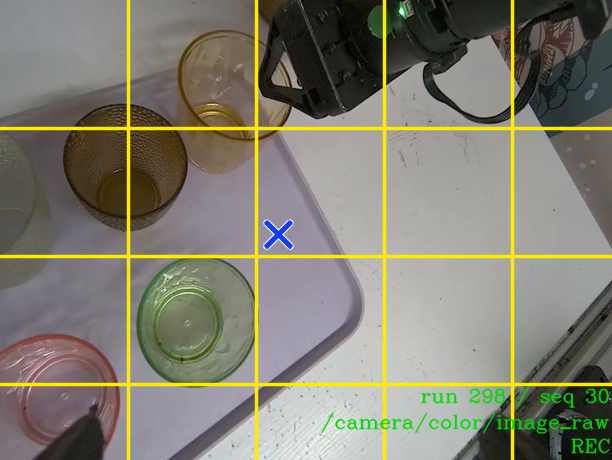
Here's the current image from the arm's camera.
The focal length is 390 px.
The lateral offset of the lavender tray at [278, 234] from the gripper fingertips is 0.6 centimetres left.
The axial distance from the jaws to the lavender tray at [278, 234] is 24.8 centimetres.
